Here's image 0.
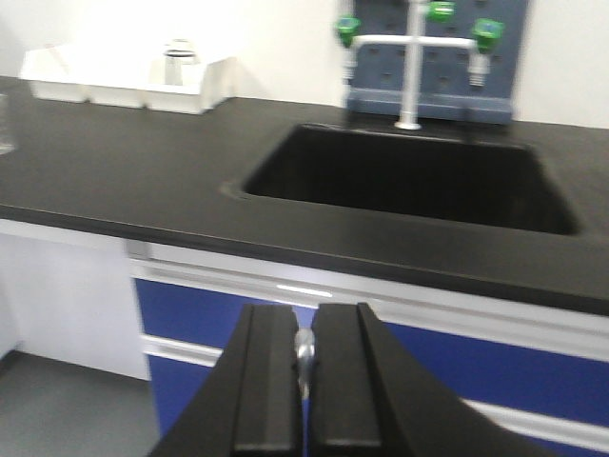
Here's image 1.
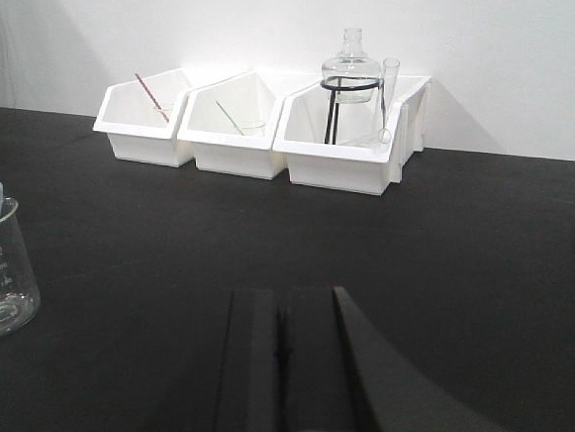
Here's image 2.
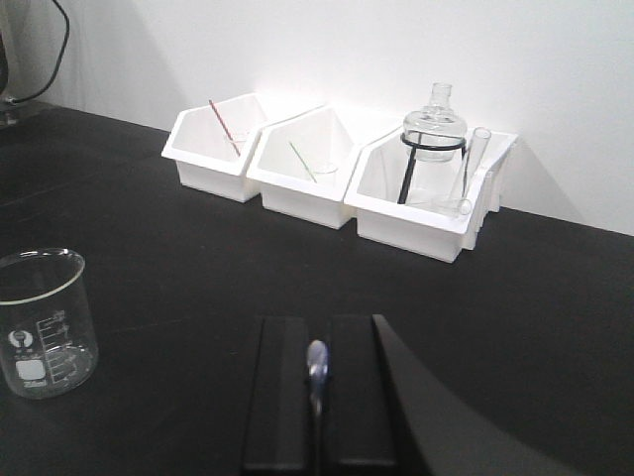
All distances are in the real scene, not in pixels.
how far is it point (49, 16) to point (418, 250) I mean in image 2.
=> The distance is about 1007mm.
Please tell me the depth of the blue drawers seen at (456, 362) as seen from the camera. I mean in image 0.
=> Estimated at 628mm.
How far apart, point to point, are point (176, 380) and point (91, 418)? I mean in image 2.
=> Around 67mm.
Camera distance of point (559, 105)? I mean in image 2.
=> I'd estimate 654mm.
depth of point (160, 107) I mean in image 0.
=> I'd estimate 1138mm.
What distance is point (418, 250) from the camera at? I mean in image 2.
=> I'd say 600mm.
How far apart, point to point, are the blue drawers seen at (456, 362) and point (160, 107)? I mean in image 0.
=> I'd say 878mm.
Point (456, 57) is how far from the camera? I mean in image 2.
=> It's roughly 696mm from the lens.
